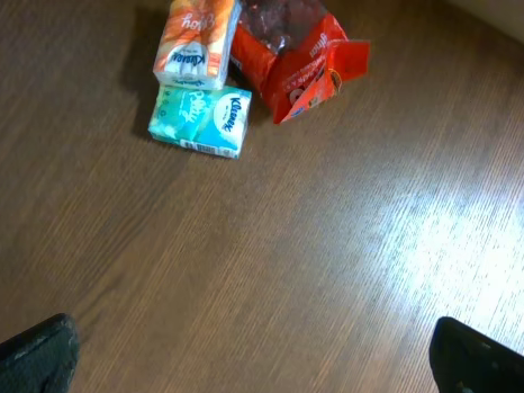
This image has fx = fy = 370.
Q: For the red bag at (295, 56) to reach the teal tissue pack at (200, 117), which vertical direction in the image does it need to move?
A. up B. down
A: B
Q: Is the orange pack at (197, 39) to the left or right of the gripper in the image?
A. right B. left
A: B
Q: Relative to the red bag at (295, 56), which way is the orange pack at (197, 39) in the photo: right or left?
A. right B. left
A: B
